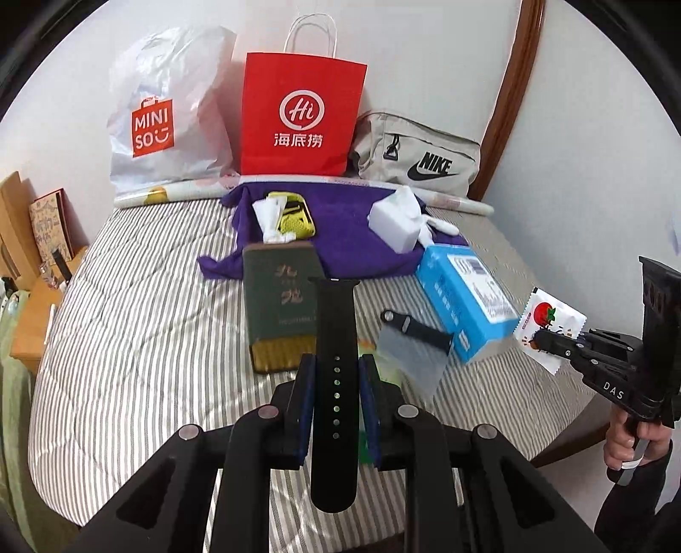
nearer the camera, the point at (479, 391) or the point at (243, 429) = The point at (243, 429).
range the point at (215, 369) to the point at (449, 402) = 0.243 meters.
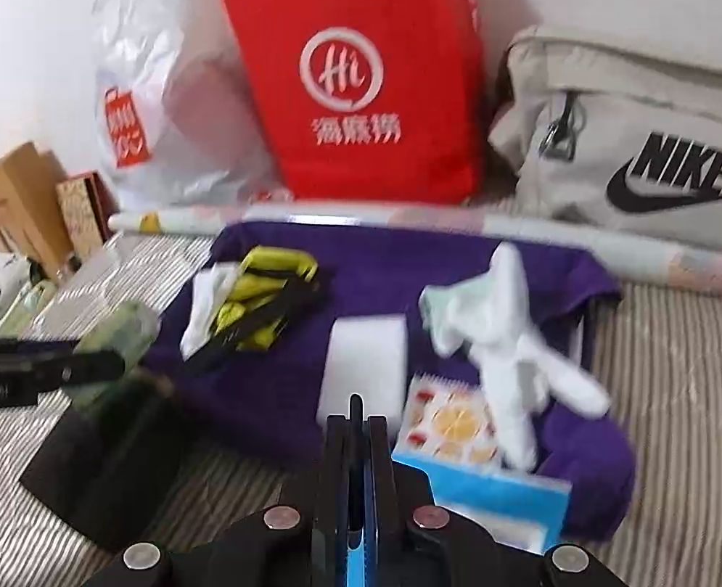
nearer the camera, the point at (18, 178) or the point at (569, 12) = The point at (569, 12).
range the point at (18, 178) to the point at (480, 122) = 0.955 meters.
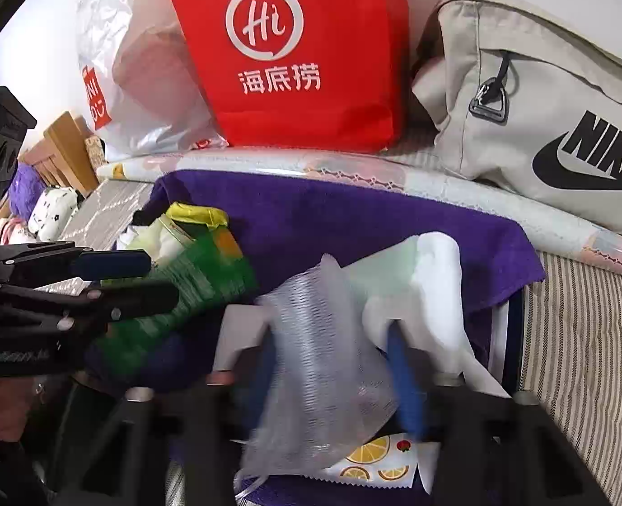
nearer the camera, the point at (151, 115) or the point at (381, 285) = The point at (381, 285).
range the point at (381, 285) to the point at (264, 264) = 0.104 meters.
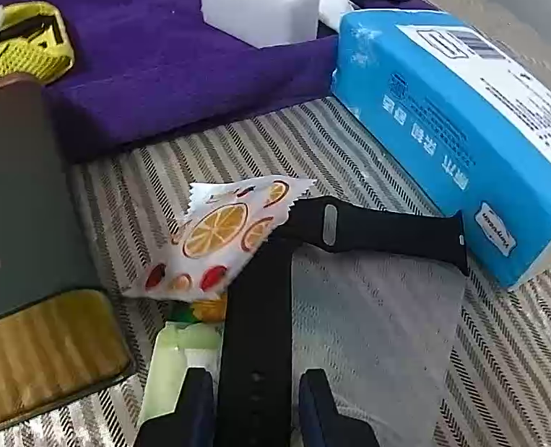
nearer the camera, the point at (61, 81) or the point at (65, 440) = The point at (65, 440).
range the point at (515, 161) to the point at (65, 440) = 0.194 meters.
